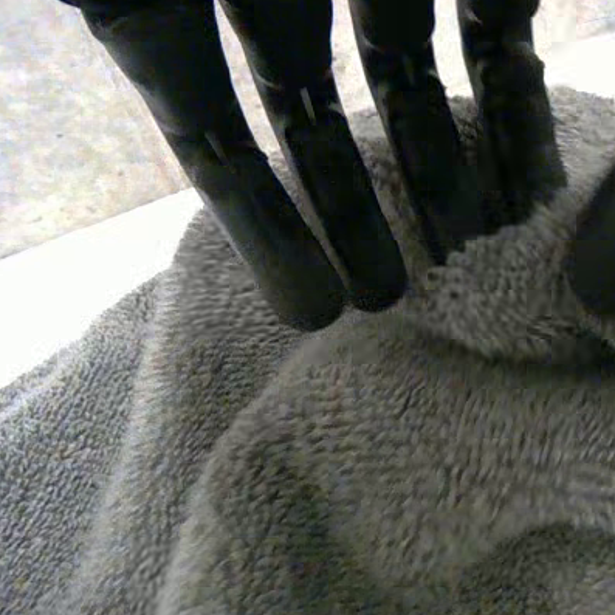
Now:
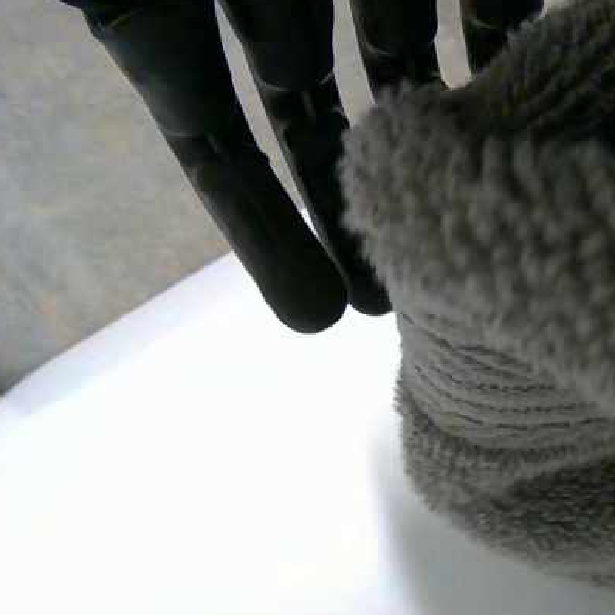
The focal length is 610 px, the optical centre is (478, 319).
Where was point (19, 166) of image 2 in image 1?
out of view
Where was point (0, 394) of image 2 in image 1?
out of view
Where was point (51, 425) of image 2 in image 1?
out of view
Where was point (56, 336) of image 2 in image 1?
out of view
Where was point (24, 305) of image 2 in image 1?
out of view
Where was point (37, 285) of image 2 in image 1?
out of view
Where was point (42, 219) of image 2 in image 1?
out of view
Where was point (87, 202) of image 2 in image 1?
out of view
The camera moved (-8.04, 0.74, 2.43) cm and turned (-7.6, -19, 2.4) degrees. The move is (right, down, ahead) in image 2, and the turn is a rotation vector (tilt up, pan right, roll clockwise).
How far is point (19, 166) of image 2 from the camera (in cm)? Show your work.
In image 1: out of view, so can't triangulate
Estimated depth ≈ 55.9 cm
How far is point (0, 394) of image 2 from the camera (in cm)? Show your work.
In image 1: out of view, so can't triangulate
Estimated depth ≈ 61.6 cm
